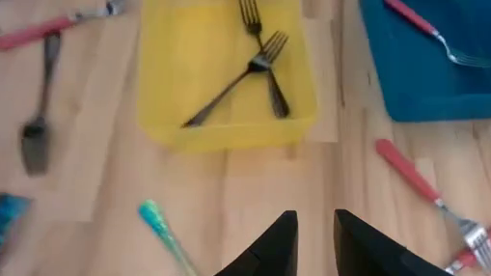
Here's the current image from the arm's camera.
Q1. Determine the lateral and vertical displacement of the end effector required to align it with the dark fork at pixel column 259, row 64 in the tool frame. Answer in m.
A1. Left: 0.050 m, up: 0.039 m

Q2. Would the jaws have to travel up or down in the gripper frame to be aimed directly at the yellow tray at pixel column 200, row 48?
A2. Up

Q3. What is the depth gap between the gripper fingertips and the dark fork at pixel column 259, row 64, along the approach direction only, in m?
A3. 0.339 m

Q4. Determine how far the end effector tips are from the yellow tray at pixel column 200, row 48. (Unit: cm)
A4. 38.4 cm

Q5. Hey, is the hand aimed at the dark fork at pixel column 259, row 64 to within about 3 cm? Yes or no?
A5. No

